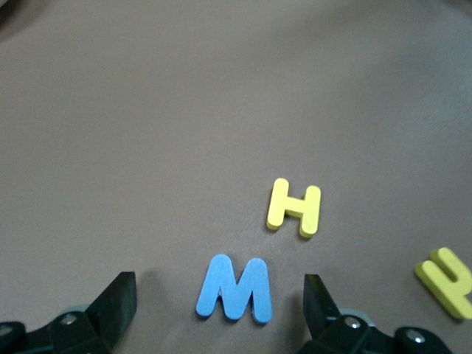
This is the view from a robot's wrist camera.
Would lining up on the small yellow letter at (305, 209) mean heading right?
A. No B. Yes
B
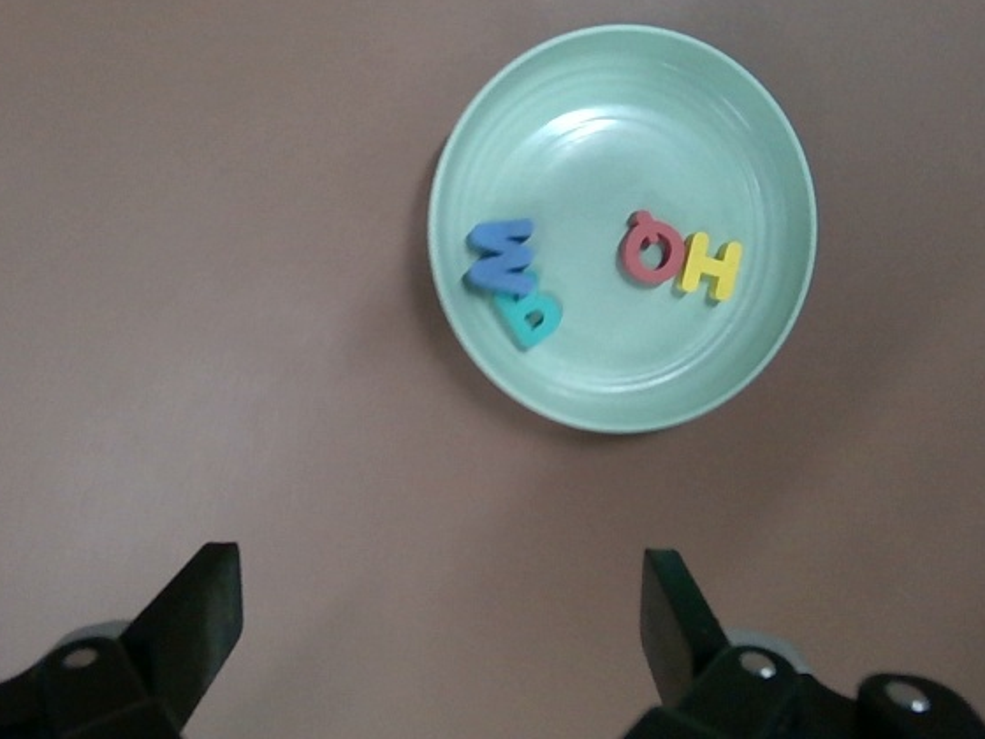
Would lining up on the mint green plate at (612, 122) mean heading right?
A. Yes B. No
A
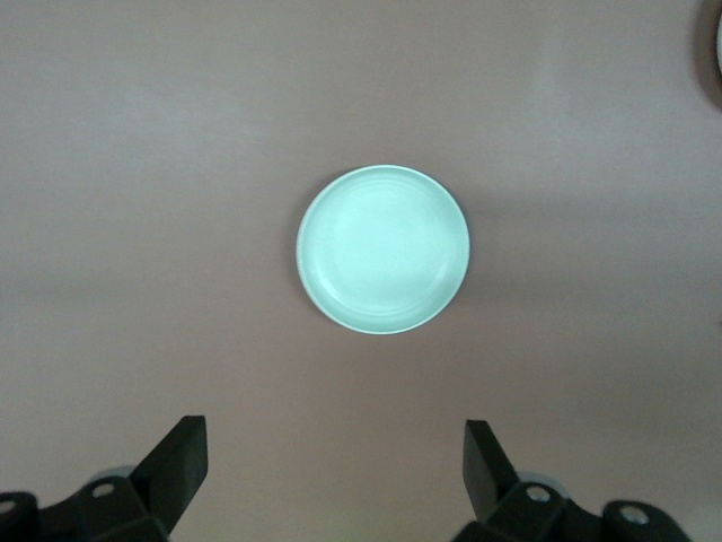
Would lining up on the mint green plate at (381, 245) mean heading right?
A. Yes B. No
A
